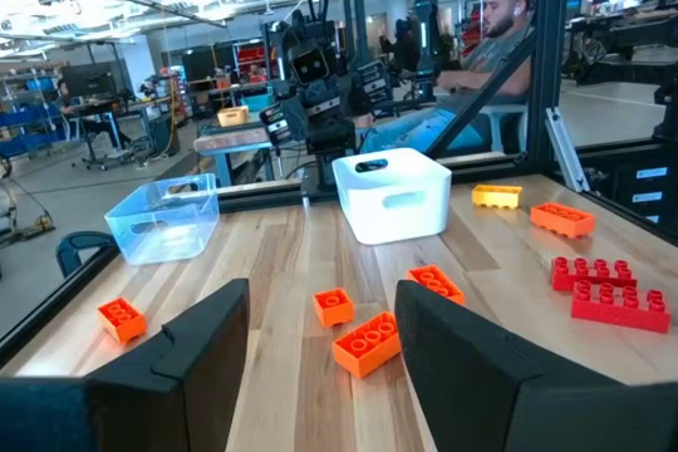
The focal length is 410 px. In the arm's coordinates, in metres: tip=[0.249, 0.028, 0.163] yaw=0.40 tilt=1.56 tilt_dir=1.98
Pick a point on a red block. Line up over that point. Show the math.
Red block: at (612, 305)
Going straight down, the gripper lands: below the picture
Gap right in the picture ≈ 0.238 m
Gap up in the picture ≈ 0.207 m
Picture right, in the arm's axes = (cos(yaw), sin(yaw)) = (cos(0.40), sin(0.40)) = (0.921, 0.389)
Picture up, in the arm's axes = (-sin(yaw), cos(yaw)) = (-0.389, 0.921)
Move = gap right × picture right + gap up × picture up = 0.238 × (0.921, 0.389) + 0.207 × (-0.389, 0.921) = (0.139, 0.283) m
New position = tip + move = (0.249, 0.028) + (0.139, 0.283) = (0.388, 0.311) m
Distance to move = √(0.139² + 0.283²) = 0.315 m
Already lined up (within 0.02 m)? 0.315 ≥ 0.02, so no
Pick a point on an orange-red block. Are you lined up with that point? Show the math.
Orange-red block: at (121, 318)
Going straight down, the gripper lands: below the picture
Gap right in the picture ≈ -0.230 m
Gap up in the picture ≈ 0.284 m
Picture right, in the arm's axes = (cos(yaw), sin(yaw)) = (cos(0.40), sin(0.40)) = (0.921, 0.389)
Picture up, in the arm's axes = (-sin(yaw), cos(yaw)) = (-0.389, 0.921)
Move = gap right × picture right + gap up × picture up = -0.230 × (0.921, 0.389) + 0.284 × (-0.389, 0.921) = (-0.322, 0.172) m
New position = tip + move = (0.249, 0.028) + (-0.322, 0.172) = (-0.073, 0.200) m
Distance to move = √((-0.322)² + 0.172²) = 0.365 m
Lined up (within 0.02 m)? 0.365 ≥ 0.02, so no
